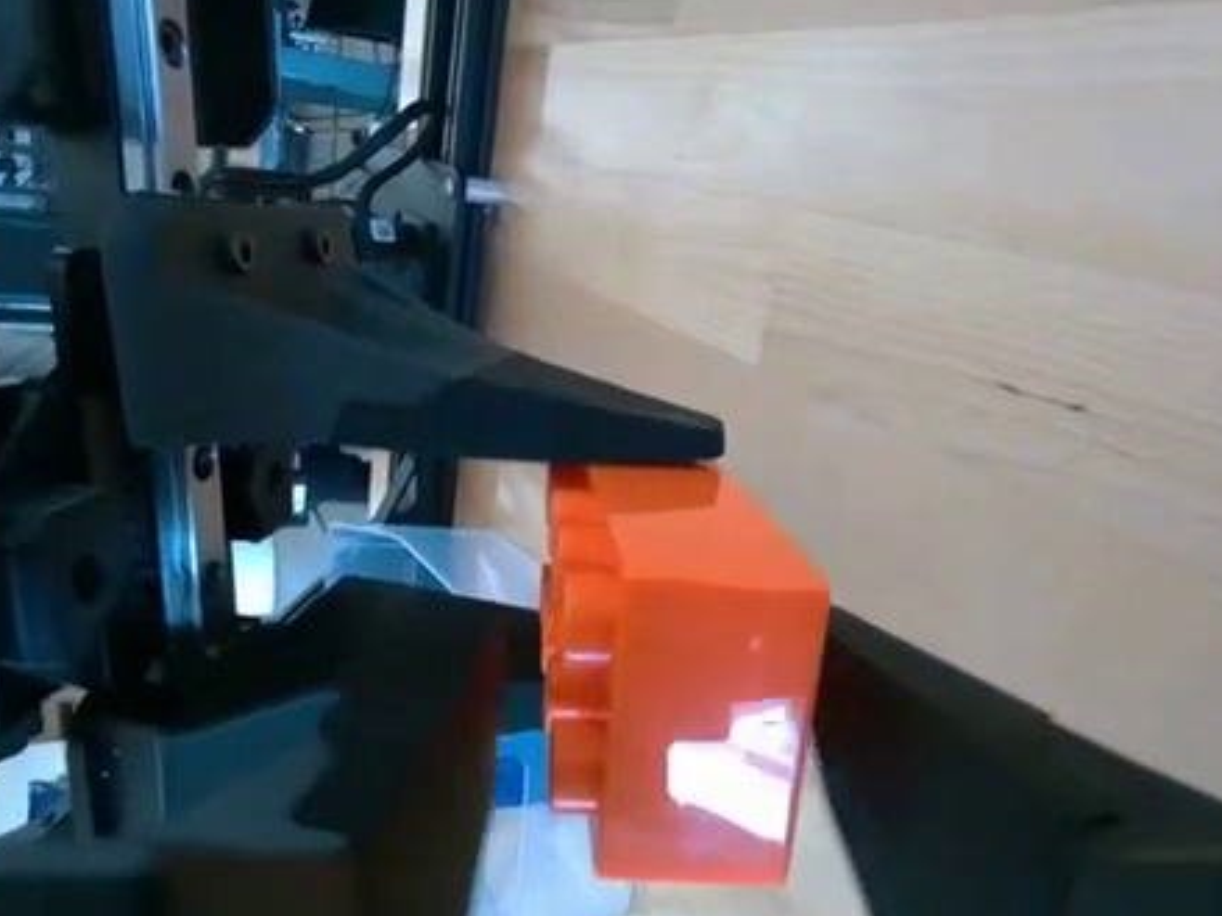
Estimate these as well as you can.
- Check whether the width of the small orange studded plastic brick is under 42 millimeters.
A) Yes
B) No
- A
